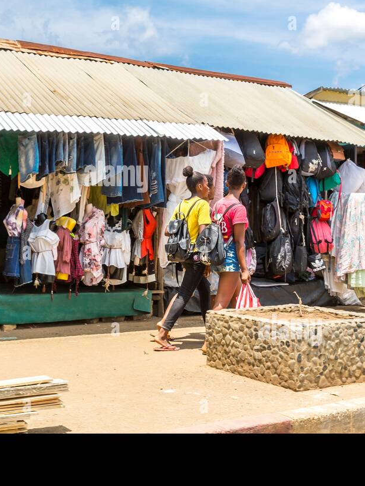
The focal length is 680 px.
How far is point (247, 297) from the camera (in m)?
7.05
